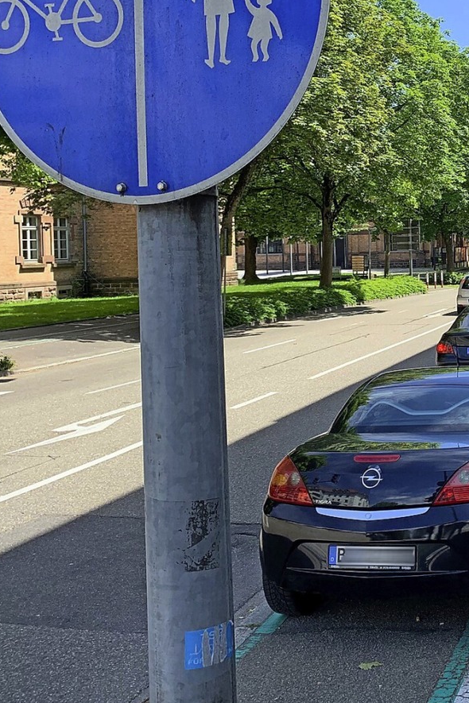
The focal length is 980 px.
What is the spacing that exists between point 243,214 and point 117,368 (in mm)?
24383

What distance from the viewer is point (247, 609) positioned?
6.28 meters

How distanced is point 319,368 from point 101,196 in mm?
17957

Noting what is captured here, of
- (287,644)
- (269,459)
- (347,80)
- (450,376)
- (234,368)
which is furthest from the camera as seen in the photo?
(347,80)

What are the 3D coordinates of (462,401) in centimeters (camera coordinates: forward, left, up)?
(691, -160, -35)

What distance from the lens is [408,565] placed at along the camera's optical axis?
548cm

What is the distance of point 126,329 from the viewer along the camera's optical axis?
32114 millimetres

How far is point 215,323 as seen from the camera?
229 centimetres

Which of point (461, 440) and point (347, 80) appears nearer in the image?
point (461, 440)

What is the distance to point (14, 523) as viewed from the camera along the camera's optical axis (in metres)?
8.63

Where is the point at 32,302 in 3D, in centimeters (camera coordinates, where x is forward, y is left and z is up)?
(4407, 906, 221)

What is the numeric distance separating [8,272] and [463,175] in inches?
1052

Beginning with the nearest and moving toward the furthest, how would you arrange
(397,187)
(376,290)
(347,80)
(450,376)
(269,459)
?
(450,376) → (269,459) → (347,80) → (397,187) → (376,290)

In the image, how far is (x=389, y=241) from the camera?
206ft

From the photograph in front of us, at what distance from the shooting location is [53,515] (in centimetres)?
888

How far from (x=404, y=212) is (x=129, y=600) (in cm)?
4601

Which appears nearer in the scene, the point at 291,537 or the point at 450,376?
the point at 291,537

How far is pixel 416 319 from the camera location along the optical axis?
114 ft

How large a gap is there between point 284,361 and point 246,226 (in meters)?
25.3

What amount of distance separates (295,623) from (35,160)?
4273 millimetres

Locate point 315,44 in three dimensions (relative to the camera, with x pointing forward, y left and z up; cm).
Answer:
(221, -18, 69)

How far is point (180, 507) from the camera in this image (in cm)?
228
